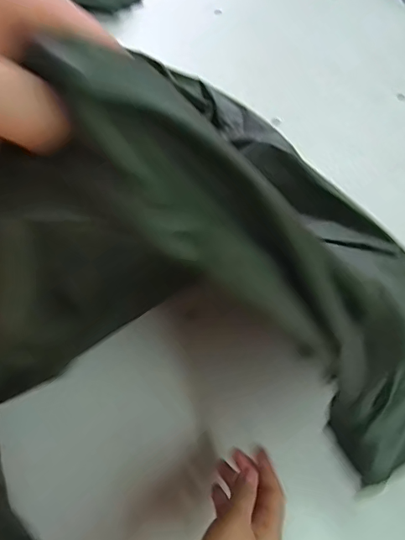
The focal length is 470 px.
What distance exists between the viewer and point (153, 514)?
1.545 ft

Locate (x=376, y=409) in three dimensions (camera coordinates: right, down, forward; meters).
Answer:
(0.119, 0.097, 0.350)

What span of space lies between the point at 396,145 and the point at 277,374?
42.4 cm

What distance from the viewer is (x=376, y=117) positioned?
0.734 metres

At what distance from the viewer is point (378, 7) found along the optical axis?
0.826 meters

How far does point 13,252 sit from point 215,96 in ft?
1.716

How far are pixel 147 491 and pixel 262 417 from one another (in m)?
0.139

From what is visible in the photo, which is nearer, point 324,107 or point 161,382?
point 161,382

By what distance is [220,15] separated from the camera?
30.27 inches

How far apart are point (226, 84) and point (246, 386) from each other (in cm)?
47.1

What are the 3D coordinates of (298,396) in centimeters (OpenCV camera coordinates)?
(9.3, 12.5, 49.2)

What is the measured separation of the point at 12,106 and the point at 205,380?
0.433 meters

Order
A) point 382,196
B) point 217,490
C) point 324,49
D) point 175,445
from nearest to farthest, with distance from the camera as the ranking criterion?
1. point 217,490
2. point 175,445
3. point 382,196
4. point 324,49

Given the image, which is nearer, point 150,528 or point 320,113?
point 150,528

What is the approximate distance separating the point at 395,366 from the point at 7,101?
0.314 m

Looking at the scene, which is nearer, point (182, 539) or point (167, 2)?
point (182, 539)

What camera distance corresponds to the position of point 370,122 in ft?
2.395

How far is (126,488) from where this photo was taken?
1.590ft

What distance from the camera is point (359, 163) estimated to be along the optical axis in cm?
70.6

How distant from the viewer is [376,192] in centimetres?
69.5

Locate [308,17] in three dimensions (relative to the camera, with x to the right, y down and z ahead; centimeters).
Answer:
(17.5, -43.0, 78.8)

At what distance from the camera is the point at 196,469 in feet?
1.593

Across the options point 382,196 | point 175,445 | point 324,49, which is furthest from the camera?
point 324,49
